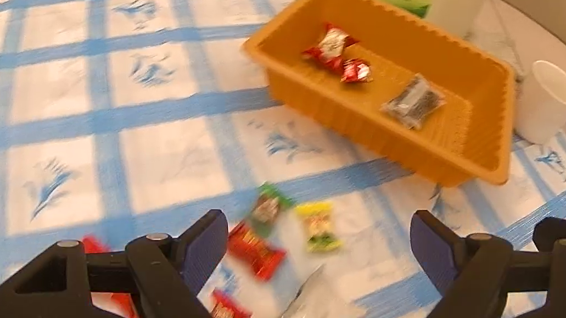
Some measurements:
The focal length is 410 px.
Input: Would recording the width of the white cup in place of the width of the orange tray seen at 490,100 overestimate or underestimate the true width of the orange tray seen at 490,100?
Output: underestimate
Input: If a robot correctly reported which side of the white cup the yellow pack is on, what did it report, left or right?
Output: left
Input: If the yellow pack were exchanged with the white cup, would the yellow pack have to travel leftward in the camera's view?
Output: no
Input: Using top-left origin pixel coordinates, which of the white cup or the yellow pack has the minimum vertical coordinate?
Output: the white cup
